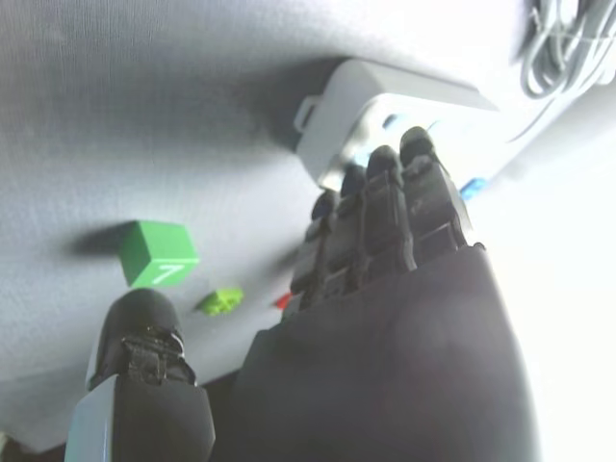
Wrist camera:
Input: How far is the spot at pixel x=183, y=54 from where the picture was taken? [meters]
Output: 0.118 m
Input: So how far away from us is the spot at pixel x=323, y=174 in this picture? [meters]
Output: 0.175 m
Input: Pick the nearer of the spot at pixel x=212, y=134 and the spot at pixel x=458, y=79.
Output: The spot at pixel x=212, y=134
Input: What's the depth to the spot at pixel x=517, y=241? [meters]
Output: 0.508 m
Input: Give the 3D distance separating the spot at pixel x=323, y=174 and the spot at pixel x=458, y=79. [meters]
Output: 0.130 m
